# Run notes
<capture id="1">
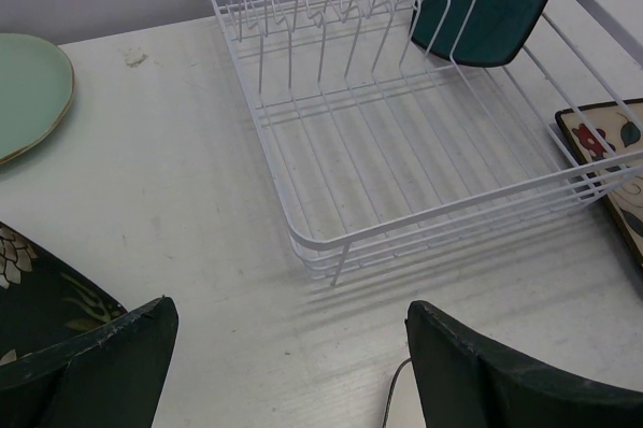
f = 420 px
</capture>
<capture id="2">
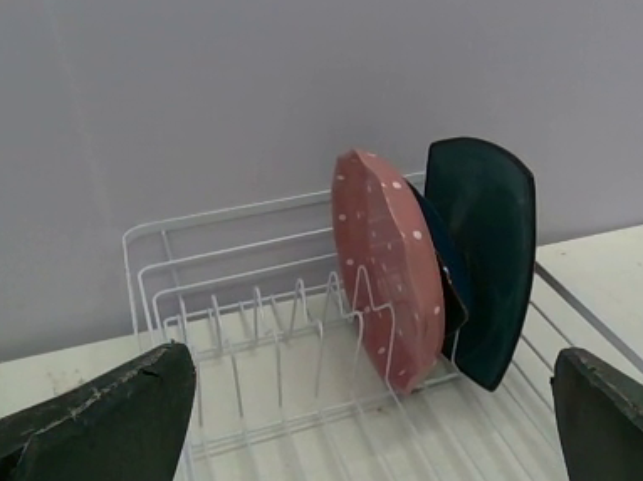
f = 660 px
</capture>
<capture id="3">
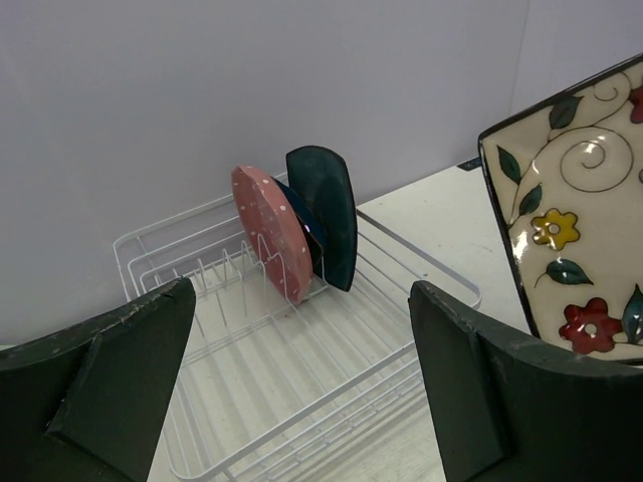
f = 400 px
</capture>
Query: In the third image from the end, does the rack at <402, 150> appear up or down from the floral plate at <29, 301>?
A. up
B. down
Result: A.
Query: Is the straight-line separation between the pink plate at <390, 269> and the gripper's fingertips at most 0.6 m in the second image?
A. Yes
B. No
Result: A.
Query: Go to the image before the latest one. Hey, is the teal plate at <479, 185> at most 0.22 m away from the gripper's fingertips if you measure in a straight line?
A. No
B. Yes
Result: A.
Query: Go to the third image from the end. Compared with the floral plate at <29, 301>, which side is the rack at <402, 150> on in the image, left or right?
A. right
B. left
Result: A.
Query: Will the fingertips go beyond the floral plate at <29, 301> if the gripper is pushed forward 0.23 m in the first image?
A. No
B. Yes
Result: B.
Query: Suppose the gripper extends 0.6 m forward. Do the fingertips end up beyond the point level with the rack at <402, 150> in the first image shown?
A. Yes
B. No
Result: A.
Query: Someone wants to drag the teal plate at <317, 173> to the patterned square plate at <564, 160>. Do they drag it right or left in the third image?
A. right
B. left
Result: A.
